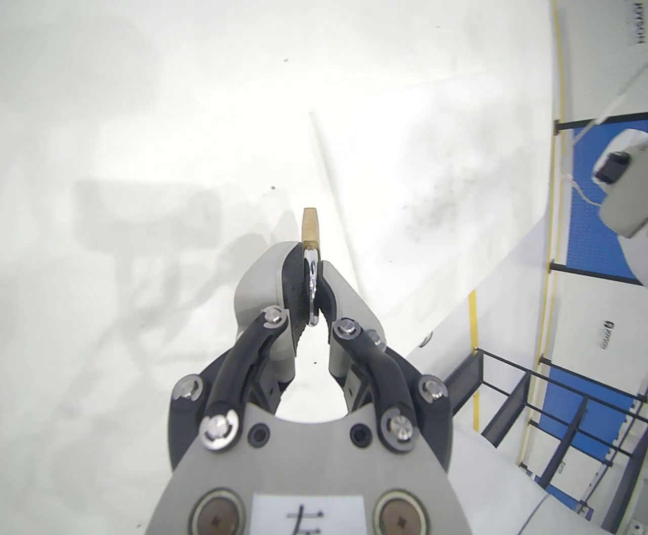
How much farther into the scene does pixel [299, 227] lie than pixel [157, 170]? About 5.5 centimetres.
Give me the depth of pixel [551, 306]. About 280.6 centimetres.
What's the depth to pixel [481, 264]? About 36.3 centimetres.
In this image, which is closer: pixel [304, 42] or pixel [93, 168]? Pixel [93, 168].
